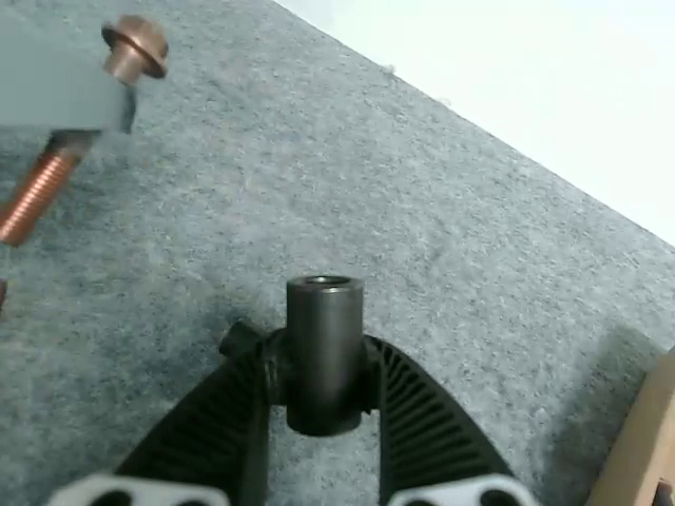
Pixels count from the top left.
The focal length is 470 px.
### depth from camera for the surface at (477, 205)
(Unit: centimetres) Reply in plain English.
From the lens, the surface at (477, 205) is about 34.2 cm away.

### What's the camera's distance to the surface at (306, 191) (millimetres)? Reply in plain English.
The depth of the surface at (306, 191) is 293 mm.

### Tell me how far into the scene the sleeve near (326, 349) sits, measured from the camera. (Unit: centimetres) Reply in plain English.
The sleeve near (326, 349) is at a depth of 11.4 cm.

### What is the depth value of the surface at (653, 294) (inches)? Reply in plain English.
The surface at (653, 294) is at a depth of 13.1 in.

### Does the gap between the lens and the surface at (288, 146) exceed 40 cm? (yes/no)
no

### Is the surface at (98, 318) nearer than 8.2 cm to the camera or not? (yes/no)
no

